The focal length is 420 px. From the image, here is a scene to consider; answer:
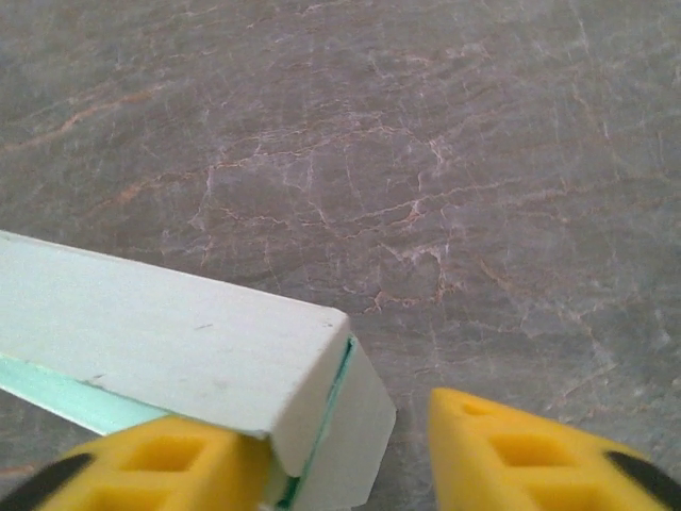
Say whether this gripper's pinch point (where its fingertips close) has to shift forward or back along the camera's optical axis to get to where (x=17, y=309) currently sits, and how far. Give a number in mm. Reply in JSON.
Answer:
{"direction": "forward", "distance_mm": 18}

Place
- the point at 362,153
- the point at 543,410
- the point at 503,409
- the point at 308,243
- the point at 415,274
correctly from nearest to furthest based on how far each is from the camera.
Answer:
1. the point at 503,409
2. the point at 543,410
3. the point at 415,274
4. the point at 308,243
5. the point at 362,153

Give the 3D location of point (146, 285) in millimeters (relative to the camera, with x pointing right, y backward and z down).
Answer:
(-53, -110, 9)

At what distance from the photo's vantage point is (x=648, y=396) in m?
0.167

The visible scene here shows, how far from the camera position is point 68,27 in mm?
414

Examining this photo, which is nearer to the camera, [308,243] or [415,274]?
[415,274]

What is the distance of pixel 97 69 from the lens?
0.367m

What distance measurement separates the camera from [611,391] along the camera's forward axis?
0.561ft

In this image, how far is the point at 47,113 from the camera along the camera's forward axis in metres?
0.351

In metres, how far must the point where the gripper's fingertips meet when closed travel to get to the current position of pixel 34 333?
0.079

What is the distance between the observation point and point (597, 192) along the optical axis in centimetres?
21.3

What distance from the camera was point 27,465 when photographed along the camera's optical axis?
0.209 m

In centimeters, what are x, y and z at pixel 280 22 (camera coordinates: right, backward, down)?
(-5.3, -34.1, -18.9)

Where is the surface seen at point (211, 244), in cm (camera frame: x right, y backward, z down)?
(-8.0, -25.0, -0.5)

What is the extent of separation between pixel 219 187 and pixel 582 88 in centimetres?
23.1

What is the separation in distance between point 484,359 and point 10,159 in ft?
1.260

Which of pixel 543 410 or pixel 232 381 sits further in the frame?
pixel 543 410

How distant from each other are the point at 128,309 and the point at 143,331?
0.011 m

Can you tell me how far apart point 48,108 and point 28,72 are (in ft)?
0.232

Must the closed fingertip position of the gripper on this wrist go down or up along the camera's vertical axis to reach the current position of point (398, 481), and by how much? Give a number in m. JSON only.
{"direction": "down", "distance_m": 0.060}

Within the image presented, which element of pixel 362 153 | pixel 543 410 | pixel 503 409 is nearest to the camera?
pixel 503 409

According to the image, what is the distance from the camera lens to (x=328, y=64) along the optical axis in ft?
0.996

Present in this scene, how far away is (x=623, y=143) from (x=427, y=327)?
0.148m

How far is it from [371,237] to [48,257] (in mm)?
147

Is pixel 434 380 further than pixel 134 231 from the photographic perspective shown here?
No

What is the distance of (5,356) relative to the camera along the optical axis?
0.316 ft

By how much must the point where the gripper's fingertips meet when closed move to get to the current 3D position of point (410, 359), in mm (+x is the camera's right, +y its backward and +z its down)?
(30, -101, 15)
